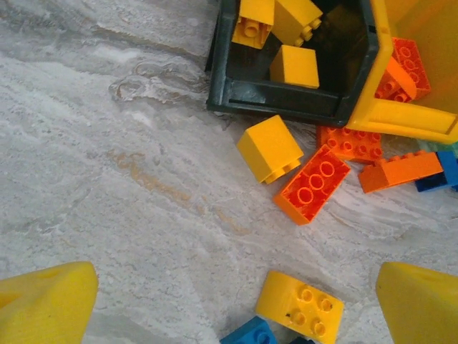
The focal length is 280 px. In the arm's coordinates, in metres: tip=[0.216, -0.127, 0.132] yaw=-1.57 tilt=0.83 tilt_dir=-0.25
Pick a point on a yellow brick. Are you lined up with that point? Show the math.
Yellow brick: pixel (300, 304)
Going straight down, the gripper lands at: (192, 277)
Error right in the image ~ 0.074 m
Error up in the image ~ -0.018 m
Image right, in the arm's axes = (cos(yaw), sin(yaw)) = (cos(-1.57), sin(-1.57)) = (0.001, -1.000)
Image up, in the arm's axes = (-sin(yaw), cos(yaw)) = (1.000, 0.001)
Move = error right * image right + error up * image up = 0.074 * (0.001, -1.000) + (-0.018) * (1.000, 0.001) = (-0.018, -0.074) m
Goal = tip + move = (0.216, -0.127) + (-0.018, -0.074) = (0.198, -0.201) m
Distance to move = sqrt((-0.018)**2 + (-0.074)**2) = 0.076 m
Lined up (within 0.02 m)? 0.076 >= 0.02, so no
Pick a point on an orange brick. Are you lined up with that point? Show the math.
Orange brick: pixel (313, 184)
Going straight down, the gripper lands at: (192, 277)
Error right in the image ~ 0.092 m
Error up in the image ~ 0.072 m
Image right, in the arm's axes = (cos(yaw), sin(yaw)) = (cos(-1.57), sin(-1.57)) = (0.001, -1.000)
Image up, in the arm's axes = (-sin(yaw), cos(yaw)) = (1.000, 0.001)
Move = error right * image right + error up * image up = 0.092 * (0.001, -1.000) + 0.072 * (1.000, 0.001) = (0.072, -0.092) m
Goal = tip + move = (0.216, -0.127) + (0.072, -0.092) = (0.288, -0.219) m
Distance to move = sqrt(0.072**2 + (-0.092)**2) = 0.117 m
Lined up (within 0.02 m)? 0.117 >= 0.02, so no
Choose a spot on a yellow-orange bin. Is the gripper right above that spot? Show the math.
Yellow-orange bin: pixel (418, 118)
Going straight down, the gripper lands at: (192, 277)
Error right in the image ~ 0.188 m
Error up in the image ~ 0.133 m
Image right, in the arm's axes = (cos(yaw), sin(yaw)) = (cos(-1.57), sin(-1.57)) = (0.001, -1.000)
Image up, in the arm's axes = (-sin(yaw), cos(yaw)) = (1.000, 0.001)
Move = error right * image right + error up * image up = 0.188 * (0.001, -1.000) + 0.133 * (1.000, 0.001) = (0.133, -0.188) m
Goal = tip + move = (0.216, -0.127) + (0.133, -0.188) = (0.349, -0.315) m
Distance to move = sqrt(0.133**2 + (-0.188)**2) = 0.230 m
Lined up (within 0.02 m)? 0.230 >= 0.02, so no
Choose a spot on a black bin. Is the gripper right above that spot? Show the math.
Black bin: pixel (286, 107)
Going straight down, the gripper lands at: (192, 277)
Error right in the image ~ 0.064 m
Error up in the image ~ 0.128 m
Image right, in the arm's axes = (cos(yaw), sin(yaw)) = (cos(-1.57), sin(-1.57)) = (0.001, -1.000)
Image up, in the arm's axes = (-sin(yaw), cos(yaw)) = (1.000, 0.001)
Move = error right * image right + error up * image up = 0.064 * (0.001, -1.000) + 0.128 * (1.000, 0.001) = (0.128, -0.064) m
Goal = tip + move = (0.216, -0.127) + (0.128, -0.064) = (0.344, -0.191) m
Distance to move = sqrt(0.128**2 + (-0.064)**2) = 0.143 m
Lined up (within 0.02 m)? 0.143 >= 0.02, so no
